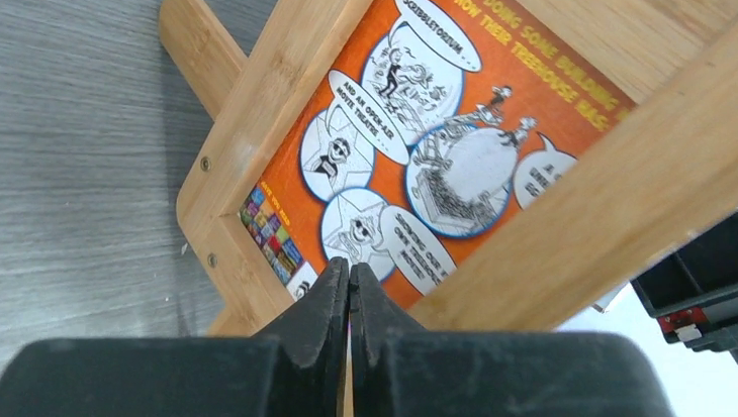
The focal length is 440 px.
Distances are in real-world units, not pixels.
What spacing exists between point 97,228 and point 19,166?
40mm

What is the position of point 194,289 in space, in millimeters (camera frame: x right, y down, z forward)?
(-98, 46, 242)

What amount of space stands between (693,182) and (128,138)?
0.722ft

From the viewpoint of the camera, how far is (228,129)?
194 millimetres

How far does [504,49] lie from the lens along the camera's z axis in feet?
0.45

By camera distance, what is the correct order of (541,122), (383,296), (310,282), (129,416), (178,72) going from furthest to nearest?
(178,72) → (310,282) → (541,122) → (383,296) → (129,416)

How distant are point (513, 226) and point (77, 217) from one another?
0.18m

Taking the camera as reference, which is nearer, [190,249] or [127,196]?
[127,196]

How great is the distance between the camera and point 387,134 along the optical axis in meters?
0.17

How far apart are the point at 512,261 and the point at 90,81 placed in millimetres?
193

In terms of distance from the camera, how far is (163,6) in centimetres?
21.2

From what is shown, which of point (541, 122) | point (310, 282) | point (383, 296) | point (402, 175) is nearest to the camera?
point (383, 296)

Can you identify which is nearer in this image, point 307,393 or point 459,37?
point 307,393

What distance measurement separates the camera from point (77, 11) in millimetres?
186

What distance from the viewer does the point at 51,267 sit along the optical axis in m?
0.18

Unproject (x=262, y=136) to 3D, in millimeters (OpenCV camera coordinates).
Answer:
(-45, -30, 184)

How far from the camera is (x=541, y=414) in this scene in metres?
0.03

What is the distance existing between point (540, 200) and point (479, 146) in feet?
0.10

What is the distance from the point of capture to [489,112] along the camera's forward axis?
14.2 cm

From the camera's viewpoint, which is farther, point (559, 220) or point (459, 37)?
point (459, 37)

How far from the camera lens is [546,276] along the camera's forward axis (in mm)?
124

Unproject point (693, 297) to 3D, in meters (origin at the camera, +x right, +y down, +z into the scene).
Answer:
(0.157, 0.043, 0.215)
